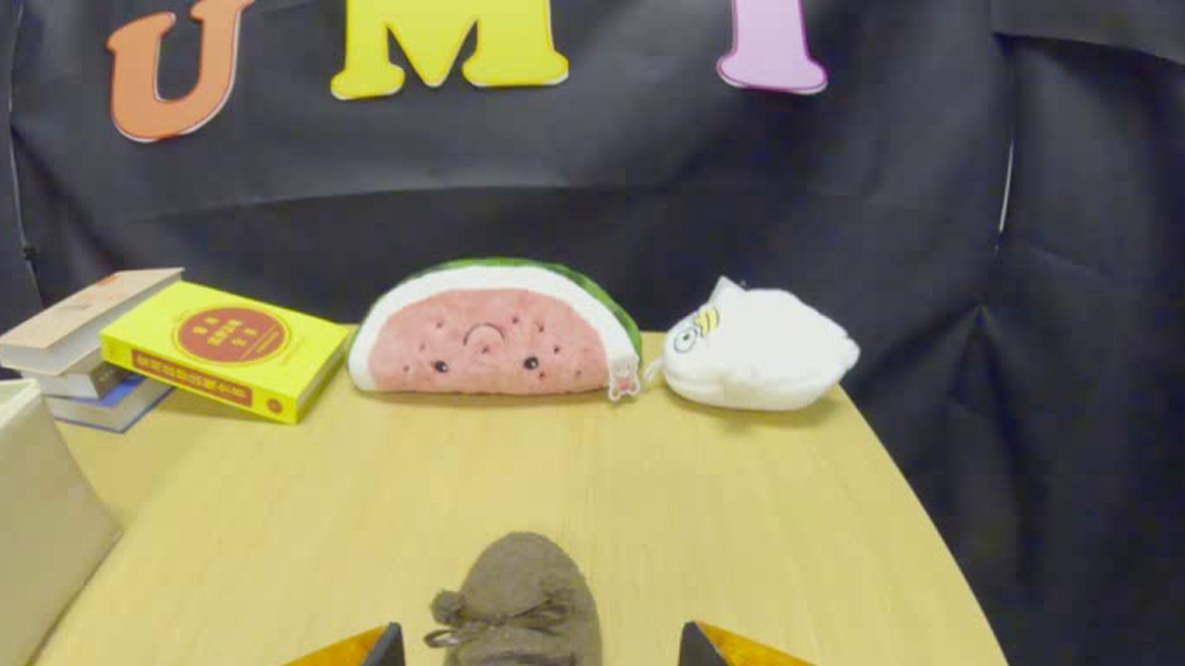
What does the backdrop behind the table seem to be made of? Black fabric
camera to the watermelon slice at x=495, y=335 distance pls 53.9 centimeters
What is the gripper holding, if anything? Nothing; its fingers are open
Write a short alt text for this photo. Plush toys, books and a brown shoe sit on a table in front of a black cloth with colourful letters.
